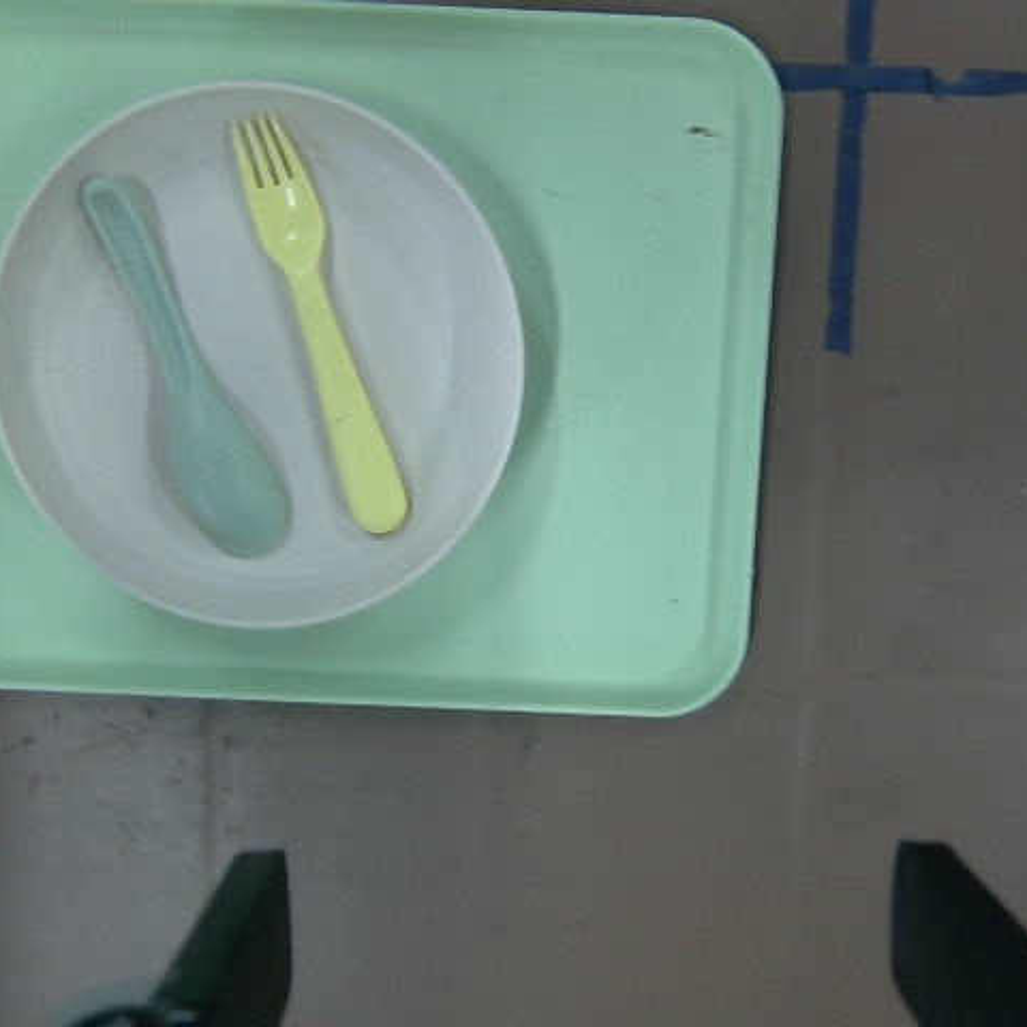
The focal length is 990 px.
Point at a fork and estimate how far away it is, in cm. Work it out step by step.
Location: (285, 208)
Edge pixels: (254, 116), (392, 530)
Span in pixels = sqrt((392 - 254)**2 + (530 - 116)**2) = 436 px
Physical span ~ 16.2 cm
Distance from the camera = focal length * physical span / span in pixels = 990 * 16.2 / 436 = 36.8 cm
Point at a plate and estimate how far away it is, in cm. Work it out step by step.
Location: (418, 279)
Edge pixels: (63, 159), (450, 546)
Span in pixels = sqrt((450 - 63)**2 + (546 - 159)**2) = 547 px
Physical span ~ 20.0 cm
Distance from the camera = focal length * physical span / span in pixels = 990 * 20.0 / 547 = 36.2 cm
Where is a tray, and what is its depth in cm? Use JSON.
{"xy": [615, 144], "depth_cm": 38.0}
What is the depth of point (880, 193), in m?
0.383
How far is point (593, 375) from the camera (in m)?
0.390
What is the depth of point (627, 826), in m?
0.411
